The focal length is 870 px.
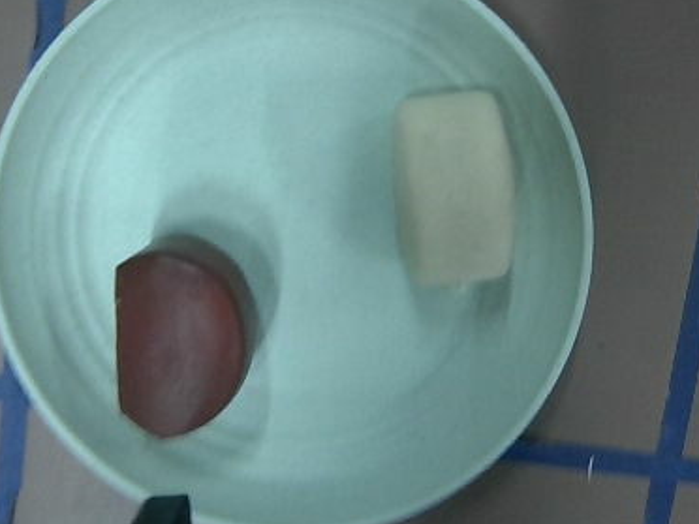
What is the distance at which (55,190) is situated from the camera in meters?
0.301

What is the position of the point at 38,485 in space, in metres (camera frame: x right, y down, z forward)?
(-0.114, 0.082, 0.332)

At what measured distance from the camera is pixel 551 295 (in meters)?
0.301

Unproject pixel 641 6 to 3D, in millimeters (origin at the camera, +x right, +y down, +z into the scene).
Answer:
(102, -89, 295)

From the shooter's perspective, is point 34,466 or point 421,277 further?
point 34,466

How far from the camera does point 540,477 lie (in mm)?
329

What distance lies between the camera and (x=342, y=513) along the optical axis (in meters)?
0.311

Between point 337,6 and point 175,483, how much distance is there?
17.4 centimetres

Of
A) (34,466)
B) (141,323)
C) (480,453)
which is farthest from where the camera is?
(34,466)

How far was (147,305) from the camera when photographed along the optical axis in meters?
0.276

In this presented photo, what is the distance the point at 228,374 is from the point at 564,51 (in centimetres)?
15.9

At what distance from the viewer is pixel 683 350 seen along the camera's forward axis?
31.9 cm

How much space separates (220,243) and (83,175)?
0.052 m

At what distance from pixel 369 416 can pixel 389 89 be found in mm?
118

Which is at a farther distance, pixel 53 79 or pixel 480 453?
pixel 480 453

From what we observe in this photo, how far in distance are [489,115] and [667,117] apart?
0.252 feet

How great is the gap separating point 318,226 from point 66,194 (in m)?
0.087

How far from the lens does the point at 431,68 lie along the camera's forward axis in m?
0.297

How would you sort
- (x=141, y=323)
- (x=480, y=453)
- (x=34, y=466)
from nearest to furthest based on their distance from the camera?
1. (x=141, y=323)
2. (x=480, y=453)
3. (x=34, y=466)

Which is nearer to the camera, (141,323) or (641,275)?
(141,323)

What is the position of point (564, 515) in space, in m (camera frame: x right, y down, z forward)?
(0.081, 0.095, 0.332)

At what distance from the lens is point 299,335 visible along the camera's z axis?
0.317 meters

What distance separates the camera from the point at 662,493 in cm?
33.0
